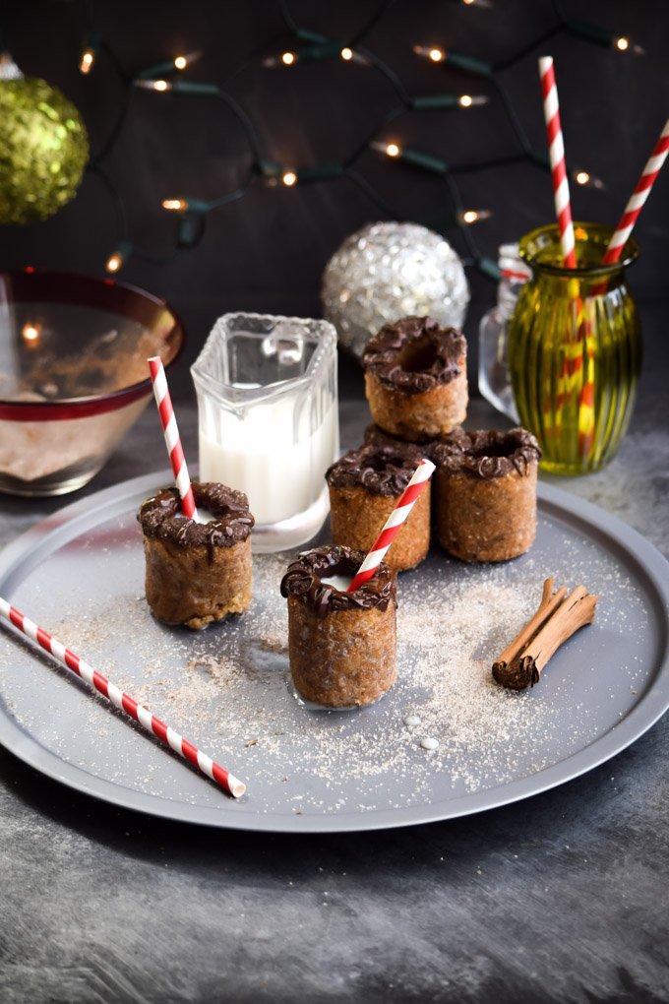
Operator: Would you say the red and white striped paper straw near <557, 160> or the cinnamon sugar cookie shot glass near <341, 628> is farther from the camera?
Robot: the red and white striped paper straw
Operator: Next: overall length of the glass of milk near <271, 419>.
Robot: 11.3 cm
Operator: Before the grasp: does the glass of milk near <271, 419> fit within a 10 cm grip aperture?
Robot: yep
Operator: What would you say the width of the red and white striped paper straw near <557, 160> is?
Robot: 0.7 cm
Operator: Identify the larger of the cinnamon sugar cookie shot glass near <341, 628> and the green glass vase near <575, 349>.
Robot: the green glass vase
Operator: Width across the cinnamon sugar cookie shot glass near <341, 628>, please.
Robot: 4.5 cm
Operator: How much distance lies between the silver glitter ball ornament near <392, 282> and the red and white striped paper straw near <557, 160>, point to point?
Robot: 14.2 cm
